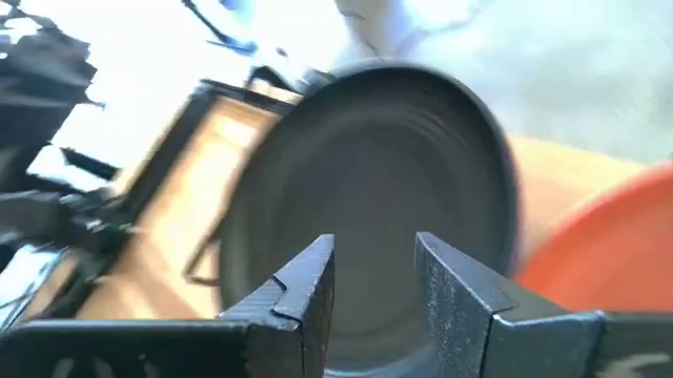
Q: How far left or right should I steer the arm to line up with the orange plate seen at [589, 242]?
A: 97 millimetres to the right or so.
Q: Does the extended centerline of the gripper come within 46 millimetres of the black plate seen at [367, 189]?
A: yep
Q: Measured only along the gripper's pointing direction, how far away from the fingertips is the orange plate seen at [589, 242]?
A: It's 35 millimetres.
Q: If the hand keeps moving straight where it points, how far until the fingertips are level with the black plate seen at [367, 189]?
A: Approximately 102 millimetres.
